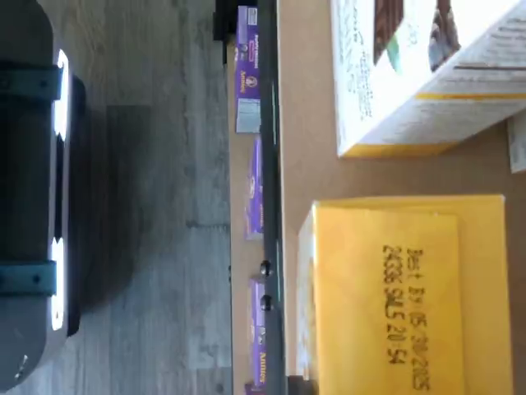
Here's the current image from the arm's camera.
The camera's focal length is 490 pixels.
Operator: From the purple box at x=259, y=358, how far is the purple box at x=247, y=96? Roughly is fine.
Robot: Roughly 38 cm
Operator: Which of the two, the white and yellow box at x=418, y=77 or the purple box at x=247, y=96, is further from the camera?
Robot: The purple box
